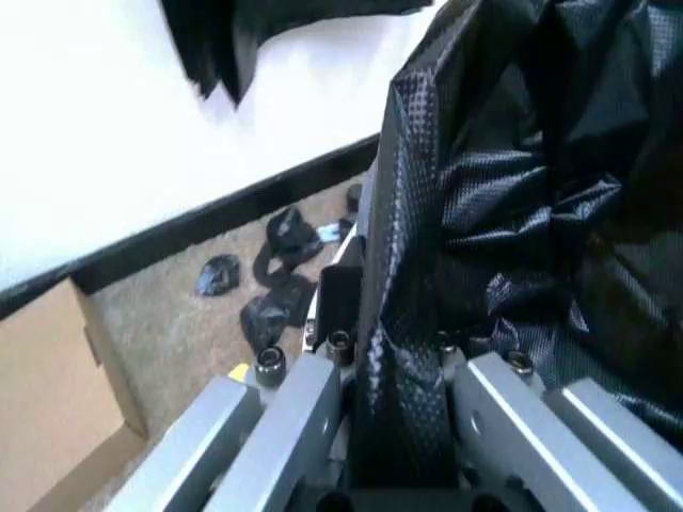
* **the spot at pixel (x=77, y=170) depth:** 40.5 cm
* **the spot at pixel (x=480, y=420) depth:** 8.1 cm
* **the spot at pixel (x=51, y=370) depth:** 38.9 cm
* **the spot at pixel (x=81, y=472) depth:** 35.4 cm
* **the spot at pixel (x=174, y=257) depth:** 52.8 cm
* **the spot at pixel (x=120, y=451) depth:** 37.7 cm
